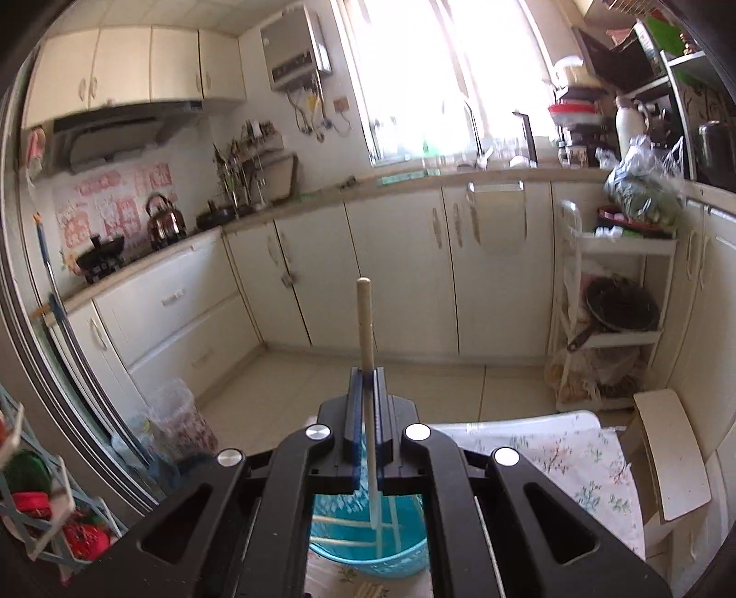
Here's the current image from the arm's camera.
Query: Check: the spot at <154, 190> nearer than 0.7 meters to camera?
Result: No.
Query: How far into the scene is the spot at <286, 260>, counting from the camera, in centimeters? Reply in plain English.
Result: The distance from the camera to the spot at <286, 260> is 122.9 centimeters.
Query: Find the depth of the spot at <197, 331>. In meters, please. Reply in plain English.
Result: In camera coordinates, the spot at <197, 331> has a depth of 1.183 meters.
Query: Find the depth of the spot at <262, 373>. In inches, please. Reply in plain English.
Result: Seen from the camera, the spot at <262, 373> lies at a depth of 55.3 inches.
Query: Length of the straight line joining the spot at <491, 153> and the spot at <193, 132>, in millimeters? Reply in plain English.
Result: The direct distance between the spot at <491, 153> and the spot at <193, 132> works out to 1979 millimeters.
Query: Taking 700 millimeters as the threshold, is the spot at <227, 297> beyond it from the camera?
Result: Yes.
